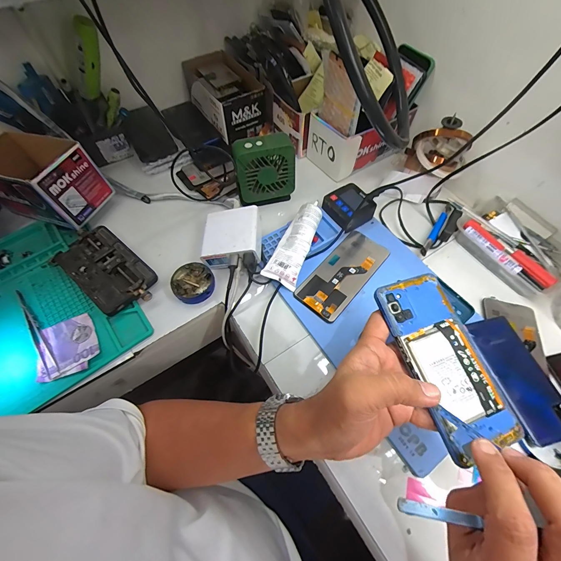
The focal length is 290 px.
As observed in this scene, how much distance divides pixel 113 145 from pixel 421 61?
0.56m

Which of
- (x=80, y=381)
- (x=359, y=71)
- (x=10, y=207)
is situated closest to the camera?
(x=359, y=71)

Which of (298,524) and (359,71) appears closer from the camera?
(359,71)

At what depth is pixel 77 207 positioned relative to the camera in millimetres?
441

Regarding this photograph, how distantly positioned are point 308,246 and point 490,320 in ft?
0.92

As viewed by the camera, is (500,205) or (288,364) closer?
(288,364)

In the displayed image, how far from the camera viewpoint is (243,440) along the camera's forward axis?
27.1 cm

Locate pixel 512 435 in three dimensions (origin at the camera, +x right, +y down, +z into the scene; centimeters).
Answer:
(19.4, 12.9, 24.2)

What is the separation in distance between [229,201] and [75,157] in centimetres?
22.7

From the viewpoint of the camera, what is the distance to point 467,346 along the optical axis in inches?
10.55

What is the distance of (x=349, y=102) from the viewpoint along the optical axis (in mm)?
443

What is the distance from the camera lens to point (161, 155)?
52.7 cm

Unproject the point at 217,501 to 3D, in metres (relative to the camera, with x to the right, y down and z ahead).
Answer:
(-0.076, 0.267, 0.351)

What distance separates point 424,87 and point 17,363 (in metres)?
0.77

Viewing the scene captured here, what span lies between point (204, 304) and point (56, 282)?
22.7cm

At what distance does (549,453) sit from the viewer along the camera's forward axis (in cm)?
33.9

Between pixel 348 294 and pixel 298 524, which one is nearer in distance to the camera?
pixel 348 294

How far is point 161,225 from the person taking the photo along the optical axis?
1.626 ft

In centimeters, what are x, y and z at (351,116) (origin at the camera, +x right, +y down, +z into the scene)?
(11.1, -25.8, 45.8)

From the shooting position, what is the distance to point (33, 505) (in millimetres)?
168

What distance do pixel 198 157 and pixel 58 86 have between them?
248 mm

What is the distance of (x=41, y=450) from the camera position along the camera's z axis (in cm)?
20.6

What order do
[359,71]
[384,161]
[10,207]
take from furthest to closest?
[384,161] → [10,207] → [359,71]
